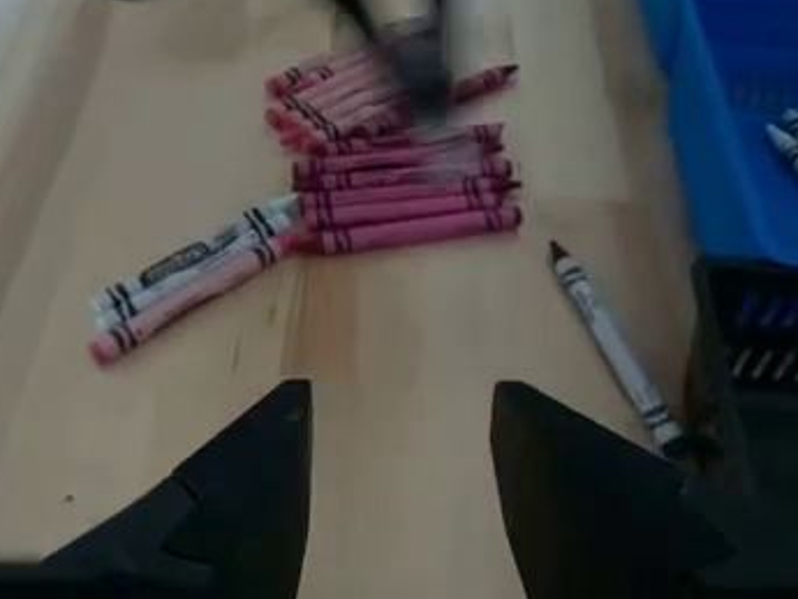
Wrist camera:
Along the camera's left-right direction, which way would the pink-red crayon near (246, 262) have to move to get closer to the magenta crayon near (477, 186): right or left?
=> Right.
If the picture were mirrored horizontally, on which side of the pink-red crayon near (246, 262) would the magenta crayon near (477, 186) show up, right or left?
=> Left.
